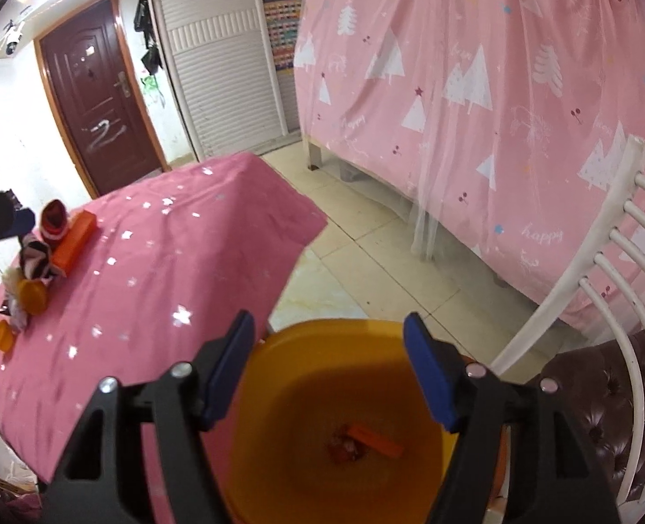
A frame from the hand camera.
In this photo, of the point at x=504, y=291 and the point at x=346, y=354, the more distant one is the point at x=504, y=291.
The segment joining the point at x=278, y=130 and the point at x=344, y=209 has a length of 44.4 inches.
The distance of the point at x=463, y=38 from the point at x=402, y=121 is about 17.1 inches.
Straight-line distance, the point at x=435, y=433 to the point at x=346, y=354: 5.6 inches.
